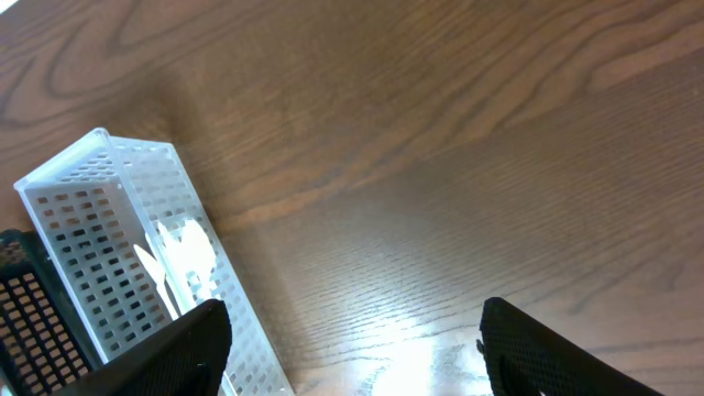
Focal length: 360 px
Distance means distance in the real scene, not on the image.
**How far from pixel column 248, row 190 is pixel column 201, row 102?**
Approximately 4.1 inches

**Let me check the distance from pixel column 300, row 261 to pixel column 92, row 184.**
Approximately 9.8 inches

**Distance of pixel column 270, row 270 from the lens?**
Approximately 15.0 inches

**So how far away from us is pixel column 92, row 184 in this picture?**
Approximately 15.5 inches

